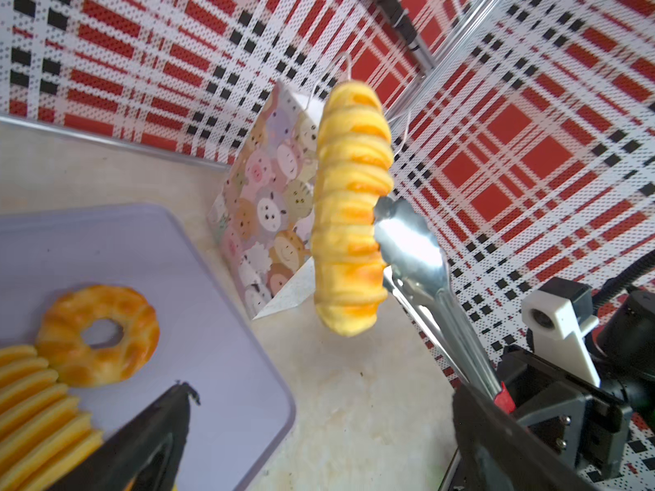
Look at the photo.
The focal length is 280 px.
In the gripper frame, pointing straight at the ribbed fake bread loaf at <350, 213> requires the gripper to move up.
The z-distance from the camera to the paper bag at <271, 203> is 39.3 cm.
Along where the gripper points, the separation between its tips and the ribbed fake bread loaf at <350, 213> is 8.3 cm.
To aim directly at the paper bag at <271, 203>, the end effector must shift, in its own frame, down.
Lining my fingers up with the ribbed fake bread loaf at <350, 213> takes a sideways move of 1.8 cm right.
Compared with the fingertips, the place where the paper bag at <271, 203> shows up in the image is higher.
